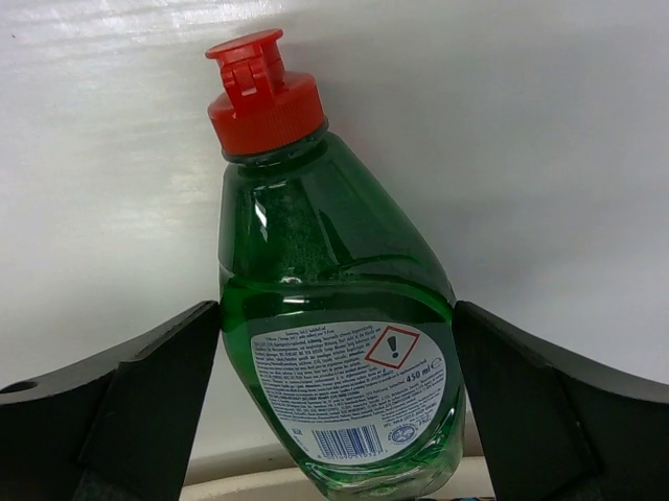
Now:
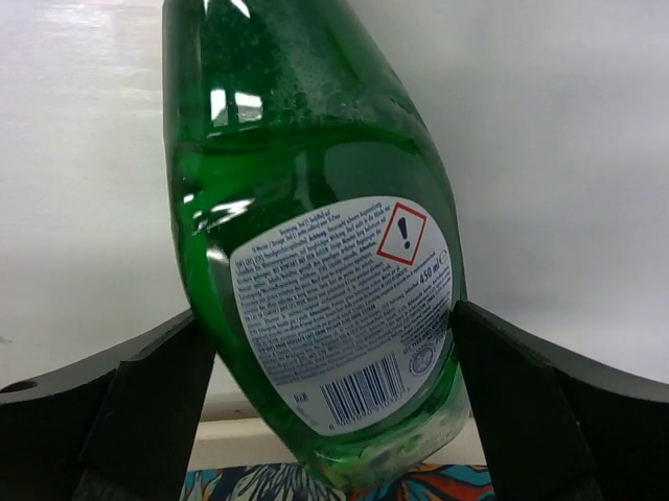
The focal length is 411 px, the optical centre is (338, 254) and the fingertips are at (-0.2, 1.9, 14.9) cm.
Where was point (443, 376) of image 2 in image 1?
[428, 444]
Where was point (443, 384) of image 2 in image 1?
[428, 450]
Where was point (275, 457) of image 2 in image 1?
out of view
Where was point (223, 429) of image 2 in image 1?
[260, 479]
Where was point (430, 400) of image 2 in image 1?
[410, 460]
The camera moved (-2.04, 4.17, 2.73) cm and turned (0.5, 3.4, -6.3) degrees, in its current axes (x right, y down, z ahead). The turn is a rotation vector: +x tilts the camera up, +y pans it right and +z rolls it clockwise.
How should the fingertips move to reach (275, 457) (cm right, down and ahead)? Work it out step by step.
Match in image 1: out of view, so can't triangulate
Estimated depth ≈ 19.5 cm
Right of the camera = (x − centre x) × depth ÷ focal length = (275 − 338) × 19.5 ÷ 411 = -3.0 cm
Down from the camera = (y − centre y) × depth ÷ focal length = (457 − 254) × 19.5 ÷ 411 = 9.6 cm
Offset = (right, down, depth) − fingertips = (-3.0, 9.6, 19.5) − (-0.2, 1.9, 14.9) = (-2.8, 7.7, 4.6) cm
Between the fingers? no
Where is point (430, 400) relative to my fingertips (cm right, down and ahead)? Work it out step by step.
Match in image 1: (410, 460)
Lens distortion: small
Corrected for the turn = (410, 460) rotated by (-0.5, -3.4, 6.3) degrees = (362, 468)
Shift in x = 362 − 430 = -68 px
Pixels from centre = 362 − 338 = 24 px
Depth = (focal length × move right − pixels from centre × move ahead) ÷ shift = (411 × (-2.04) − 24 × 2.73) ÷ (-68) = (-838.44 − 65.52) ÷ (-68) = -903.96 ÷ (-68) = 13.3 cm
Right of the camera = (x − centre x) × depth ÷ focal length = (430 − 338) × 13.3 ÷ 411 = 3.0 cm
Down from the camera = (y − centre y) × depth ÷ focal length = (400 − 254) × 13.3 ÷ 411 = 4.7 cm
Offset = (right, down, depth) − fingertips = (3.0, 4.7, 13.3) − (-0.2, 1.9, 14.9) = (3.2, 2.8, -1.6) cm
Between the fingers? maybe
